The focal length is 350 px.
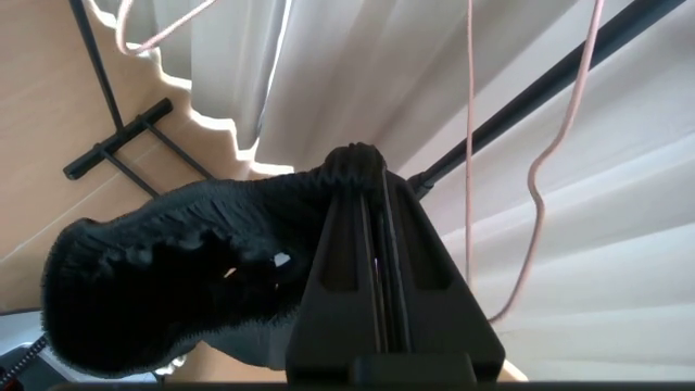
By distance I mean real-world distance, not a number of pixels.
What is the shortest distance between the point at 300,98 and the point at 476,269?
69.1 centimetres

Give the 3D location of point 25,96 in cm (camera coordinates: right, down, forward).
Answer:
(-103.7, -32.0, 113.2)

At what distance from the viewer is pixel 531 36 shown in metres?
0.49

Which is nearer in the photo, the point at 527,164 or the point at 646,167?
the point at 646,167

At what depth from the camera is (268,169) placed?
4.308 ft

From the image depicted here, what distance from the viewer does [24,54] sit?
1.18 metres

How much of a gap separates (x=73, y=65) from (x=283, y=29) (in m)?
0.94

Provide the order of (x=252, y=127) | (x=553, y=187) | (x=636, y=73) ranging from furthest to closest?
(x=252, y=127)
(x=553, y=187)
(x=636, y=73)

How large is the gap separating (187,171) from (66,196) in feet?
1.15

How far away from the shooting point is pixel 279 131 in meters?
1.10

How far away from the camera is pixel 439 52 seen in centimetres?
63.0

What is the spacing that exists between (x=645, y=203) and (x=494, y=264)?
41.8cm

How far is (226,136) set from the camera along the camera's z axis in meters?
1.32

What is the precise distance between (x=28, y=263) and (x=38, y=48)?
0.75m

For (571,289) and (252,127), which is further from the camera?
(252,127)

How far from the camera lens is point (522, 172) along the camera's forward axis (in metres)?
0.69

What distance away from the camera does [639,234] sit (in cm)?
62.3

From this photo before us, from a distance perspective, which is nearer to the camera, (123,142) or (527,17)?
(527,17)

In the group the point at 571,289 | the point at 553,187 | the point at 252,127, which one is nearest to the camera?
the point at 553,187

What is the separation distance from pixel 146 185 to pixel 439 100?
3.156 ft

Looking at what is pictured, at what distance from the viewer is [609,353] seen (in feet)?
3.06

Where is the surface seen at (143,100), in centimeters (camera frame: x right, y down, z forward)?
(-72.3, -33.8, 125.4)

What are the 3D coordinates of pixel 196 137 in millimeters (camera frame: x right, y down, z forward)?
(-542, -209, 1273)
